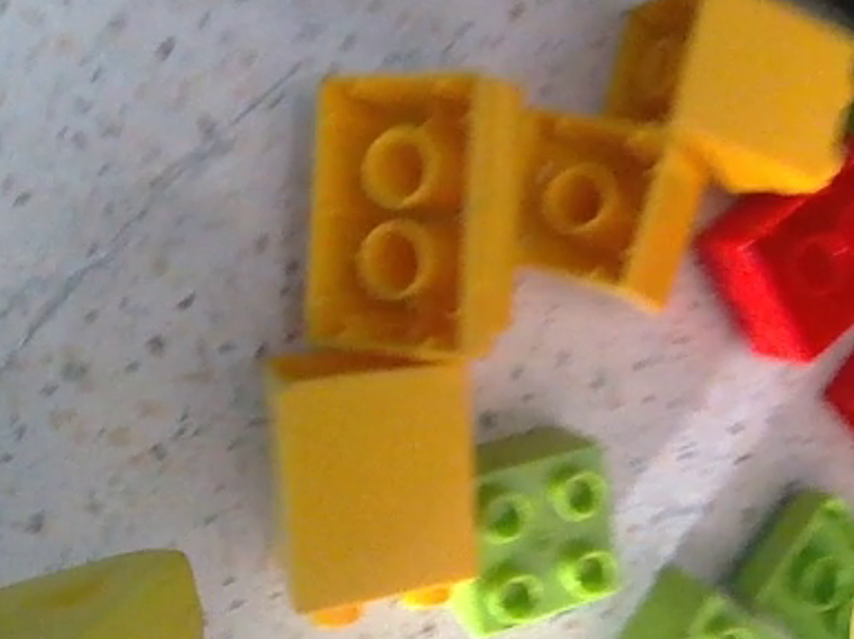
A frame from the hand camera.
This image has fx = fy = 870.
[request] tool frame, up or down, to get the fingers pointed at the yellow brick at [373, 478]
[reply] You'd move down.
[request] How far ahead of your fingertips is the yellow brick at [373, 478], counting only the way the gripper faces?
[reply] Estimated 0.04m.
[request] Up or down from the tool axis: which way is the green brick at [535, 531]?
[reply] You'd move down.
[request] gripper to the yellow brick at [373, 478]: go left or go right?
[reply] Left.
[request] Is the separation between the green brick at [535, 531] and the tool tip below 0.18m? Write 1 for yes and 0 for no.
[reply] 1
